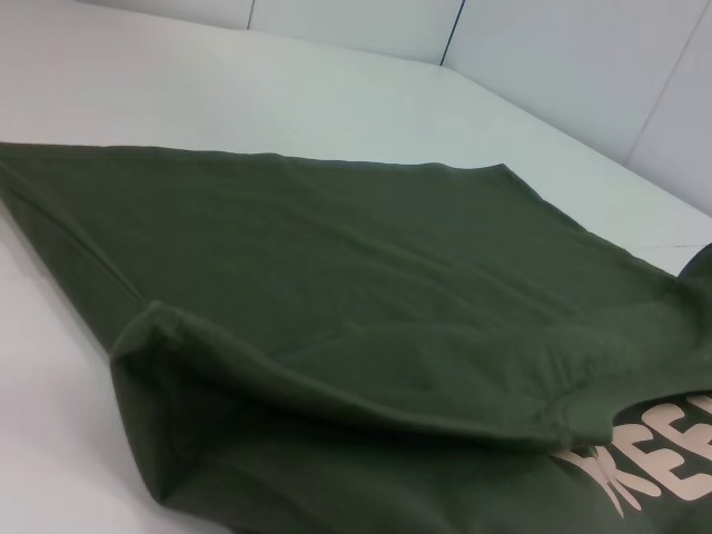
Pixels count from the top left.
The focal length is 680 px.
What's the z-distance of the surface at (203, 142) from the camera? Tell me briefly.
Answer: The distance between the lens and the surface at (203, 142) is 0.541 metres.
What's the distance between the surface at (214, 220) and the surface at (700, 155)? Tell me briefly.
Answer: The straight-line distance between the surface at (214, 220) and the surface at (700, 155) is 0.698 metres.
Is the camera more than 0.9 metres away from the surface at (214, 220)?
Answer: Nope
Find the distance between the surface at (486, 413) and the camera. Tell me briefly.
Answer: The surface at (486, 413) is at a depth of 0.331 metres.
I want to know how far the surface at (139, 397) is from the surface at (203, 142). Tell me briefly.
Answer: The Euclidean distance from the surface at (139, 397) to the surface at (203, 142) measures 0.325 metres.
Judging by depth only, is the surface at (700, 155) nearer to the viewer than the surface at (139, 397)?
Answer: Nope
